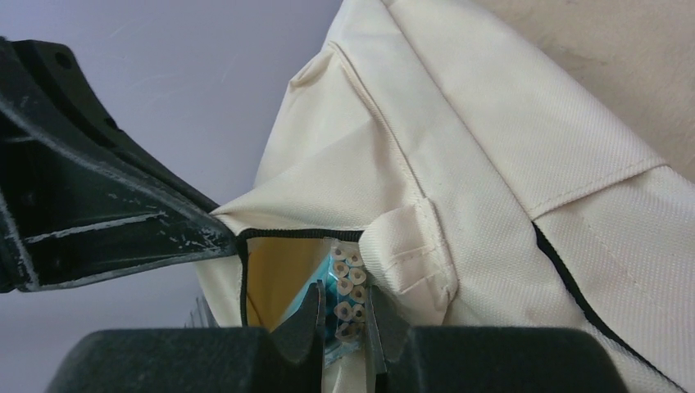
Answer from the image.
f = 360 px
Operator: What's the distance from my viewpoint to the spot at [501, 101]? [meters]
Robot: Maybe 0.163 meters.
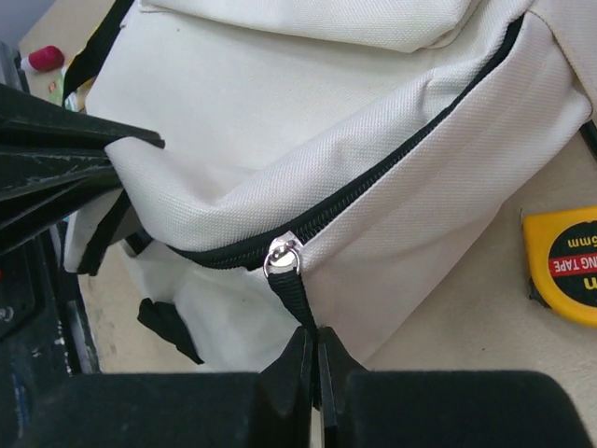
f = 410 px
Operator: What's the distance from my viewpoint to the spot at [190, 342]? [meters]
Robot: Maybe 0.247 meters.
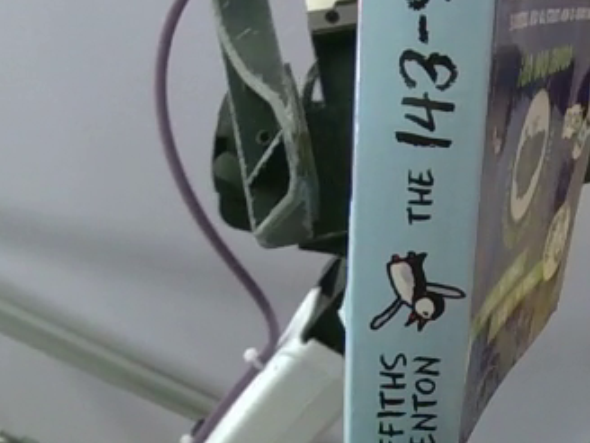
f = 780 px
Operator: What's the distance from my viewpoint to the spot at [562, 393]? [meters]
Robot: Maybe 0.819 meters.
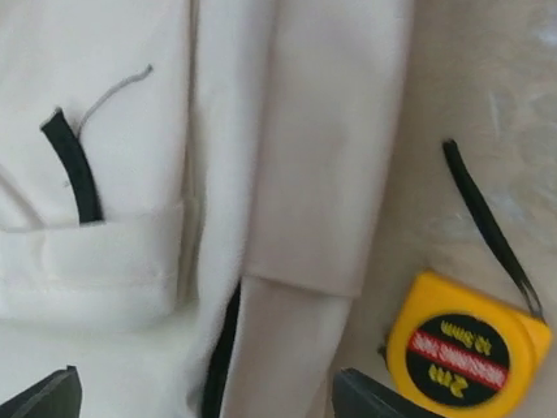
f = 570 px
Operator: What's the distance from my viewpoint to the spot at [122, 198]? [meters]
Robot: Maybe 0.184 meters.
